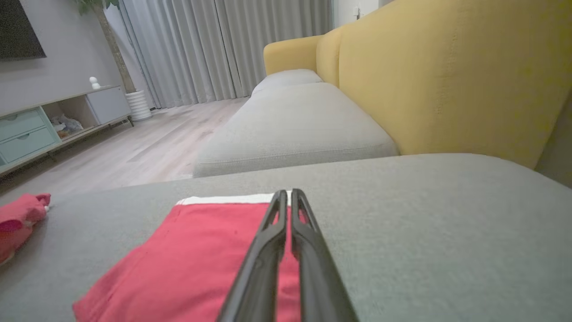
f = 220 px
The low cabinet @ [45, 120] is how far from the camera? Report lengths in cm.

The distance between the lens and the low cabinet @ [45, 120] is 170.4 centimeters.

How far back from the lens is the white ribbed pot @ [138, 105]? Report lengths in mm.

The white ribbed pot @ [138, 105] appears at a camera distance of 2849 millimeters.

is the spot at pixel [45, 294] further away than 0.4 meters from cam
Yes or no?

No.

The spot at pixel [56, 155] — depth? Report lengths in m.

The spot at pixel [56, 155] is at a depth of 2.072 meters.

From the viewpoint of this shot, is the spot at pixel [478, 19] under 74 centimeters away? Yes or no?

Yes.

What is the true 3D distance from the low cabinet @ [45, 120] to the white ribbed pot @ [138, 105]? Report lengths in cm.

In the real scene, the low cabinet @ [45, 120] and the white ribbed pot @ [138, 105] are separated by 124.5 centimeters, point to point.

